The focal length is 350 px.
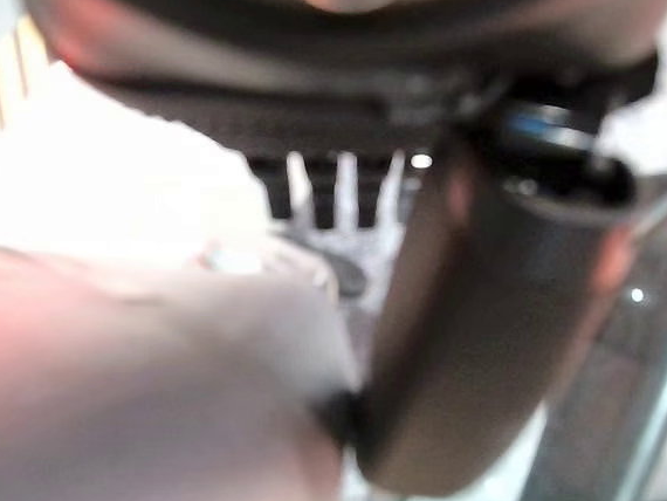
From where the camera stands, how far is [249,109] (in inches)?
2.45

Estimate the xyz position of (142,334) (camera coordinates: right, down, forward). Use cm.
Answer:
(-3.4, 1.5, 6.4)

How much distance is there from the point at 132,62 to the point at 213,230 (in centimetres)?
52.3

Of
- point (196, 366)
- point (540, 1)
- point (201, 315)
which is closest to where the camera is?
point (540, 1)

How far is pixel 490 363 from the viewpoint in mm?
62

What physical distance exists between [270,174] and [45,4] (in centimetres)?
7.8

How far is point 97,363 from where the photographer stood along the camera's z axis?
0.186 ft

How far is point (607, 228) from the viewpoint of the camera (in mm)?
49

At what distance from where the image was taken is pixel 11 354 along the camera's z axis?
64 mm

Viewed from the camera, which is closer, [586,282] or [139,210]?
[586,282]

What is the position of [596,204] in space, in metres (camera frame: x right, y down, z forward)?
(0.042, -0.007, 0.055)

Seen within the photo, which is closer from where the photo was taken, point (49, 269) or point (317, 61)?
point (317, 61)

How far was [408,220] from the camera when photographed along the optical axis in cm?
7.0

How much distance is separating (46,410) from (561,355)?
0.271 feet

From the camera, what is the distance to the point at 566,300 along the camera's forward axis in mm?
52

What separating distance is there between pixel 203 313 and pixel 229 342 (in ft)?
0.037

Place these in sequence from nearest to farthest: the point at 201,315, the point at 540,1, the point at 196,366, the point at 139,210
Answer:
the point at 540,1
the point at 196,366
the point at 201,315
the point at 139,210

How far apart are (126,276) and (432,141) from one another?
0.245 ft

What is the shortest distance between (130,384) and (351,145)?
5.9 centimetres

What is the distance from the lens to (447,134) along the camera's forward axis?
60 millimetres

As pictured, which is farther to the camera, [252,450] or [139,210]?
[139,210]

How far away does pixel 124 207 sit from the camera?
56.5 centimetres

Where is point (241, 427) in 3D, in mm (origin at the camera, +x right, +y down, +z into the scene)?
(-16, 31, 61)
